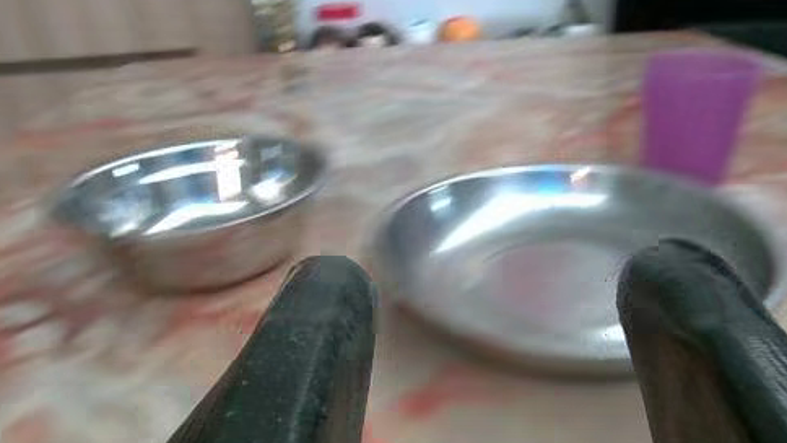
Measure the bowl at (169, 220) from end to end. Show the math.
True size: about 10.5 cm
Edge pixels: (80, 233), (306, 201)
Apparent size = sqrt((306 - 80)^2 + (233 - 201)^2) = 228 px
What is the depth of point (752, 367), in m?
0.07
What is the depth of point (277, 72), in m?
0.81
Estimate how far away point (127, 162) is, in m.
0.38
